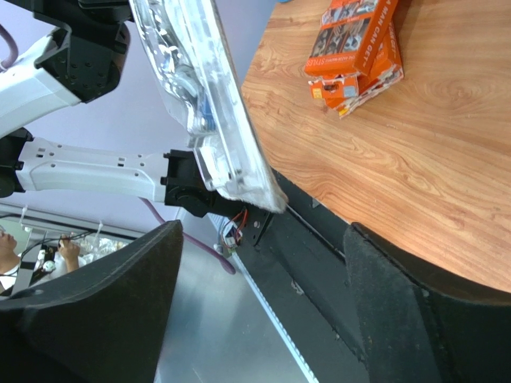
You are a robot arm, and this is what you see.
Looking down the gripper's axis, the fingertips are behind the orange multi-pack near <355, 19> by 325 mm.
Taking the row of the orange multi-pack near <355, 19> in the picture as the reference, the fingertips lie below it.
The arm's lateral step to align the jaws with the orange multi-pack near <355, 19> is 108 mm to the right.
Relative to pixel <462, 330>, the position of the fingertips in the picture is higher.
